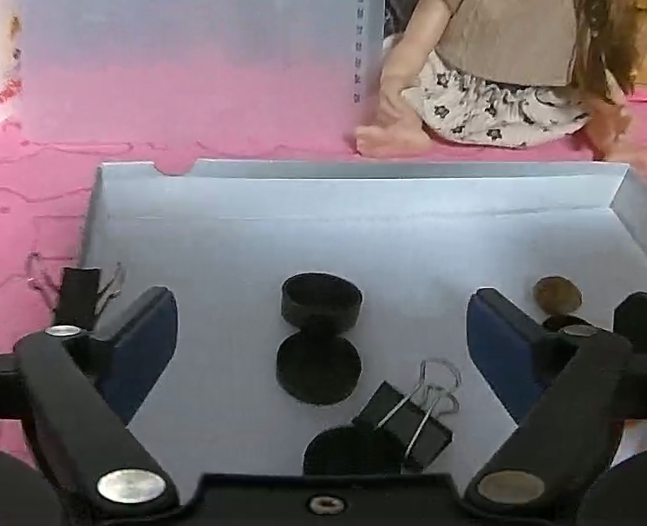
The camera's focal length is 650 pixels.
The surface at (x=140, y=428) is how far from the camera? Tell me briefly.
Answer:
In camera coordinates, the surface at (x=140, y=428) has a depth of 22.5 cm.
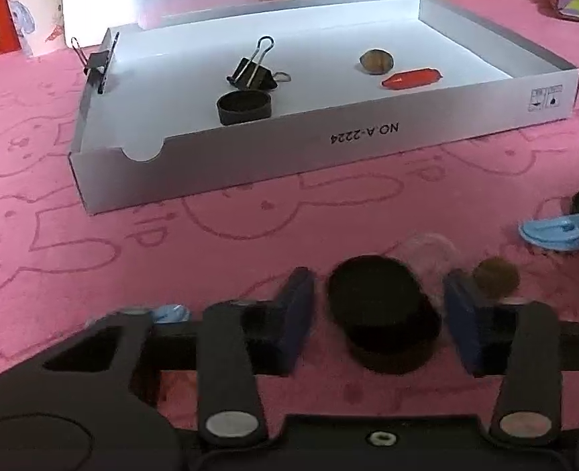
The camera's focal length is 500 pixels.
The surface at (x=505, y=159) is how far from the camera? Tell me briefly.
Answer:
In camera coordinates, the surface at (x=505, y=159) has a depth of 25.4 cm.
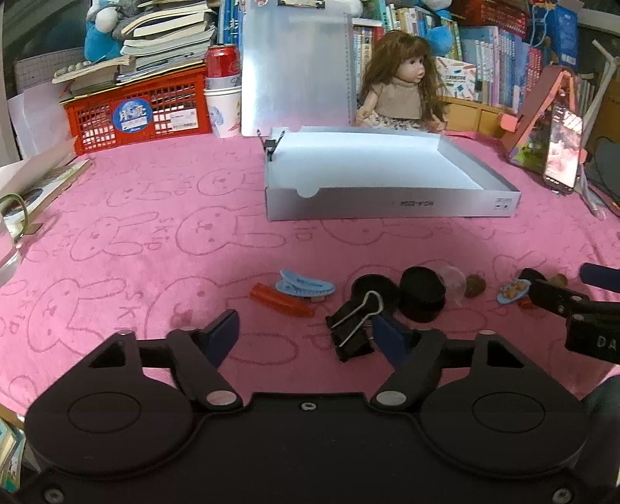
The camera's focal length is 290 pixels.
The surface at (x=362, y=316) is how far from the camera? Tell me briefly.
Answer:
In camera coordinates, the surface at (x=362, y=316) has a depth of 17.1 cm.
